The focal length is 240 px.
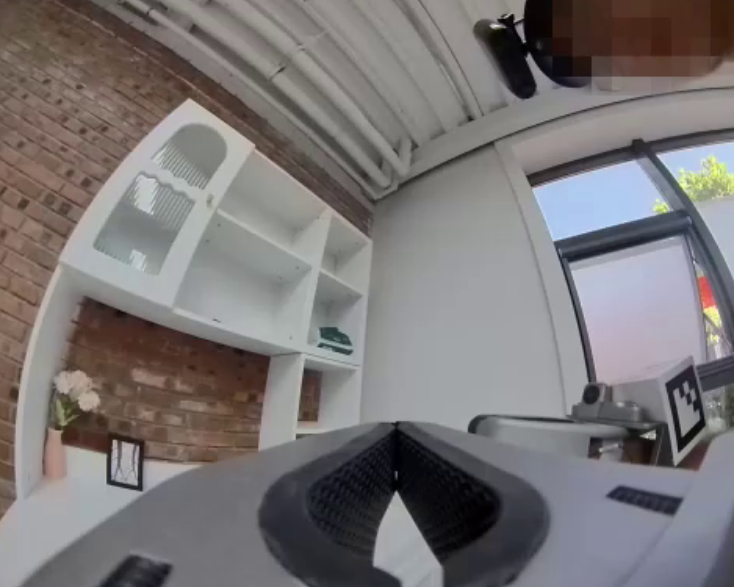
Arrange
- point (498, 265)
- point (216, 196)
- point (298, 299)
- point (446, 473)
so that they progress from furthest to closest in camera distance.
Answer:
point (498, 265) > point (298, 299) > point (216, 196) > point (446, 473)

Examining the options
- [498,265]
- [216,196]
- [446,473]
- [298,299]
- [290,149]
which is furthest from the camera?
[290,149]

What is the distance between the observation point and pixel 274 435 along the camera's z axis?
2.385 feet

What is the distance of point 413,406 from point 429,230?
3.453 feet

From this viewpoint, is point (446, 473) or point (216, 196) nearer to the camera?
point (446, 473)

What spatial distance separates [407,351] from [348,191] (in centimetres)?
129.1

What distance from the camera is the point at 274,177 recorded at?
90.9 cm

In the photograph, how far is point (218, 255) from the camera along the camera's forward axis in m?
0.86

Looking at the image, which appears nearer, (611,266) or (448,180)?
(611,266)

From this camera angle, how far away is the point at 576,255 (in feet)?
3.43

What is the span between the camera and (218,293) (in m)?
0.84

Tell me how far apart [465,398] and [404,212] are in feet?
4.36

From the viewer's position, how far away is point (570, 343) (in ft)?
2.35

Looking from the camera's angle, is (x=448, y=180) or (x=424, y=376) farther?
(x=448, y=180)

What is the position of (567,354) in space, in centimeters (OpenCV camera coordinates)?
(77.1, 23.6, 71.0)

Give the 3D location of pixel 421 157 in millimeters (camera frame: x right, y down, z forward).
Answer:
(401, -1052, 1641)

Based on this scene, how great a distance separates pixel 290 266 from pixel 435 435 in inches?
35.97

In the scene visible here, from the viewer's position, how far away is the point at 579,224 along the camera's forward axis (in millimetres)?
1096

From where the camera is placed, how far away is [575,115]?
3.386 feet

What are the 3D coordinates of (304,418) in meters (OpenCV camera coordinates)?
(-0.288, 0.554, 0.969)

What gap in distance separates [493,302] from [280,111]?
5.314 ft

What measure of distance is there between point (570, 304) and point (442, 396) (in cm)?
69.7

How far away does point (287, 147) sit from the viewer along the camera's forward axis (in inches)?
54.42
